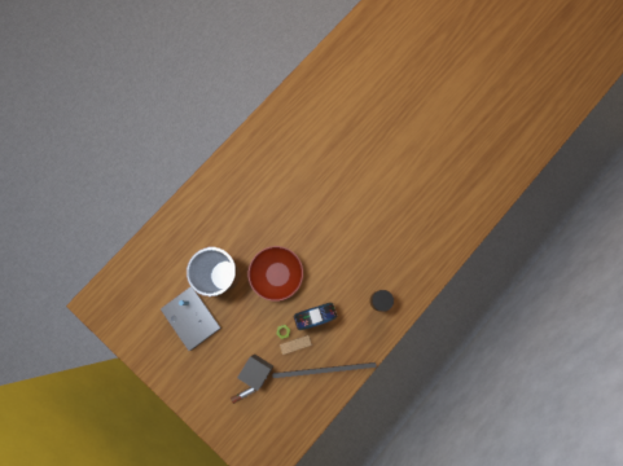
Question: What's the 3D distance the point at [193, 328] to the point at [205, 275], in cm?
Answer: 11

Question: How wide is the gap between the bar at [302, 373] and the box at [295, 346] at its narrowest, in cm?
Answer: 3

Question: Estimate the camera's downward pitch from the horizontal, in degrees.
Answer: 80

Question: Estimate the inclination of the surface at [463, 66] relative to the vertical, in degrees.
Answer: 90

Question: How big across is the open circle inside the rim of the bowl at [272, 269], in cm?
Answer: 11

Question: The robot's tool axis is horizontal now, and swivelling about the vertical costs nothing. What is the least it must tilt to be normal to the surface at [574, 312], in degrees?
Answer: 0

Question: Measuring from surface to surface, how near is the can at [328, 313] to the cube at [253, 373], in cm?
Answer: 9

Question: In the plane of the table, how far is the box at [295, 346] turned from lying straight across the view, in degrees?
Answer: 17

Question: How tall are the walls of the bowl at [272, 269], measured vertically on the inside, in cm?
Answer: 3

